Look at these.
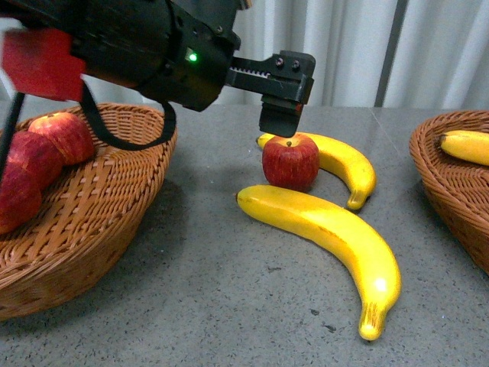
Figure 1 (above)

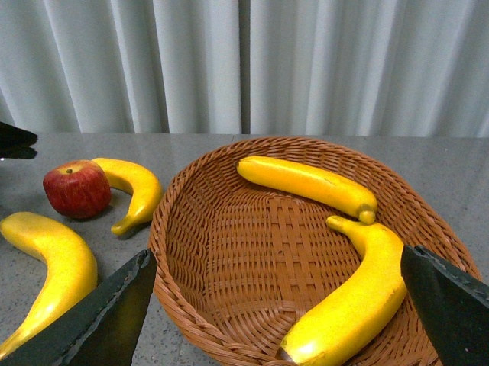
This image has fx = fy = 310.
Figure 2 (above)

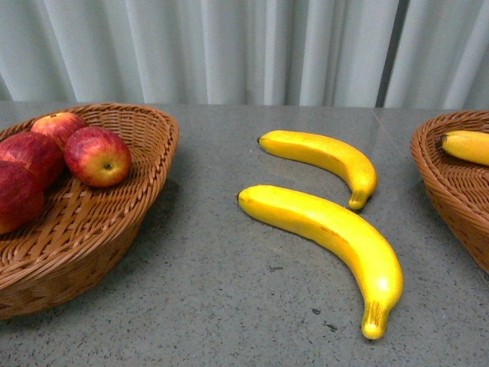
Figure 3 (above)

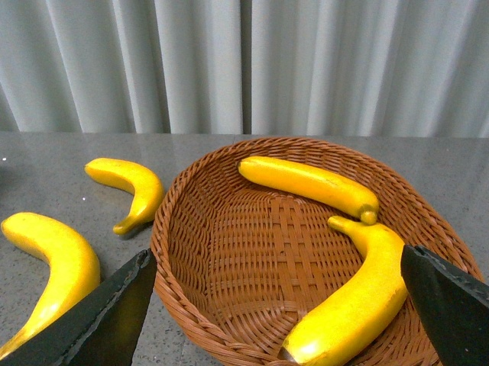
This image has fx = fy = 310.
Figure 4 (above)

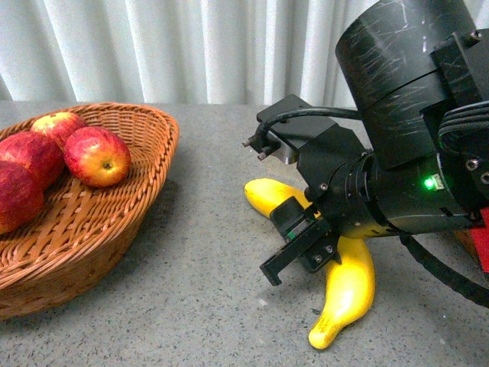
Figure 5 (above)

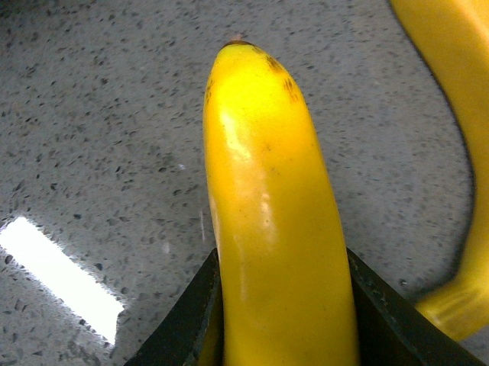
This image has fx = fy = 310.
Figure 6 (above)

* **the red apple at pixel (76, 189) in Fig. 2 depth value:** 13.7 inches
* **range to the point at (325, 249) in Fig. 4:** 12.5 inches
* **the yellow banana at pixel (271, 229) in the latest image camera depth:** 2.8 inches
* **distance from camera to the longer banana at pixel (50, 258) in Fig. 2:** 10.6 inches
